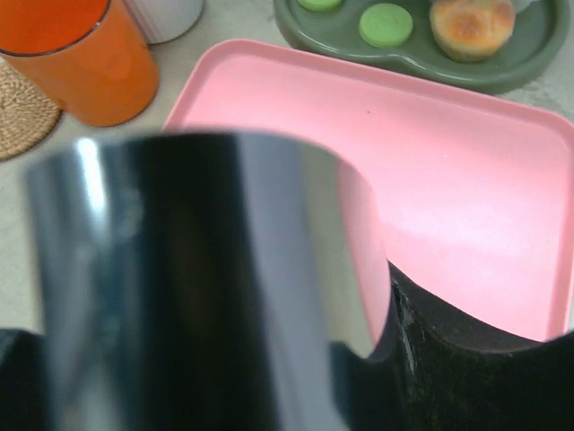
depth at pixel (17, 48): 27.8 cm
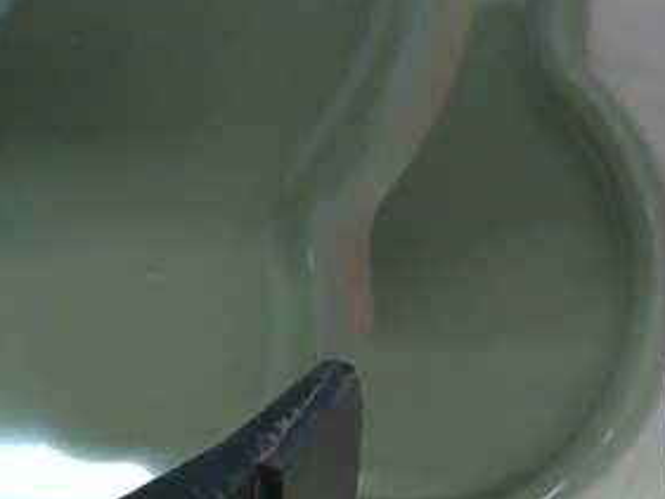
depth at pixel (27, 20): 21.3 cm
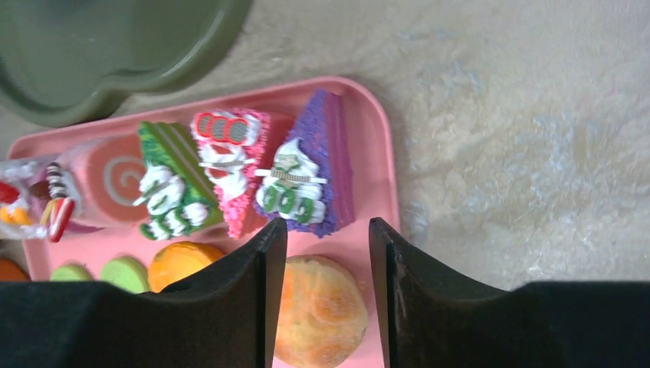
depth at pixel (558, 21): 14.9 cm
